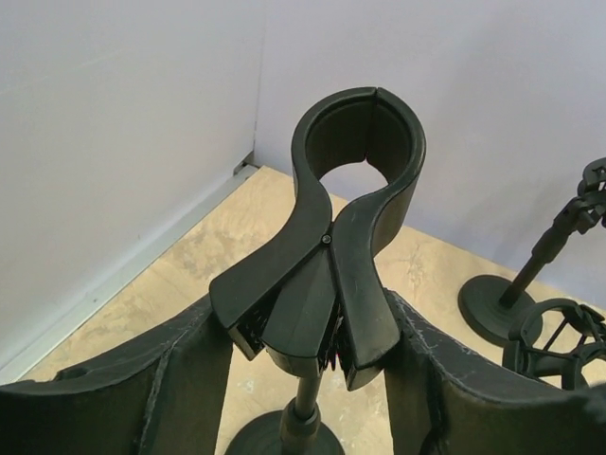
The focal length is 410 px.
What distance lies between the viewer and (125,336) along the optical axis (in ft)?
1.393

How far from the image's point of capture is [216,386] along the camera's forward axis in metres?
0.106

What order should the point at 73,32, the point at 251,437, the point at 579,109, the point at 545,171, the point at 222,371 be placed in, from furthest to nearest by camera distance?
1. the point at 545,171
2. the point at 579,109
3. the point at 251,437
4. the point at 73,32
5. the point at 222,371

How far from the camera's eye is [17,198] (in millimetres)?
341

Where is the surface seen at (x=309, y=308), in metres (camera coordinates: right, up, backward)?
(0.002, -0.022, -0.110)

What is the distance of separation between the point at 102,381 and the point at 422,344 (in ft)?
0.209

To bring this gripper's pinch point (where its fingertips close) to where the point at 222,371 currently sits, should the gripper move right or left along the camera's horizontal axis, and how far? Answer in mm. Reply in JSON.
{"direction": "left", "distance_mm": 24}

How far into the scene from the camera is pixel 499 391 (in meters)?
0.061

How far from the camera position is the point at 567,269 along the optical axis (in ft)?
1.844

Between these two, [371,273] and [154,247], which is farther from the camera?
[154,247]

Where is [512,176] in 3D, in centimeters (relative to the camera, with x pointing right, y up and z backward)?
(28.4, 6.9, -53.1)

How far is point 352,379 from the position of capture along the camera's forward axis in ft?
0.330

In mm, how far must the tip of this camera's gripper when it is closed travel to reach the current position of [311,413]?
133

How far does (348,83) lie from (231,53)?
162 mm

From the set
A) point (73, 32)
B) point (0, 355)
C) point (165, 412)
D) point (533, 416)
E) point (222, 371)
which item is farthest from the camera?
point (0, 355)

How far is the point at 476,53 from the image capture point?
47.0 centimetres

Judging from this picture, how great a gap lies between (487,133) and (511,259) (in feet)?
0.666

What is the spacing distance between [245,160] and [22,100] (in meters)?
0.414

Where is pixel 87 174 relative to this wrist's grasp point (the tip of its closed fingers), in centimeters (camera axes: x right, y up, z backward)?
(-20.5, 7.5, -24.9)

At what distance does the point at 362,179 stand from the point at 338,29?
0.220 metres

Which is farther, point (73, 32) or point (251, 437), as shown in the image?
point (251, 437)

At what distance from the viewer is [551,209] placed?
1.743 feet

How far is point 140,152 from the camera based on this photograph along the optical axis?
0.451m

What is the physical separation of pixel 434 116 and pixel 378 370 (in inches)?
19.61

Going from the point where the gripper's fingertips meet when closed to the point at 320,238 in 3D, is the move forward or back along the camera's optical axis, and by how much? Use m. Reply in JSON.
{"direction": "back", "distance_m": 0.028}

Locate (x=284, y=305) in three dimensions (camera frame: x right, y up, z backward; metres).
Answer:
(-0.005, -0.021, -0.111)

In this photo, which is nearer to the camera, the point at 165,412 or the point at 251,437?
the point at 165,412
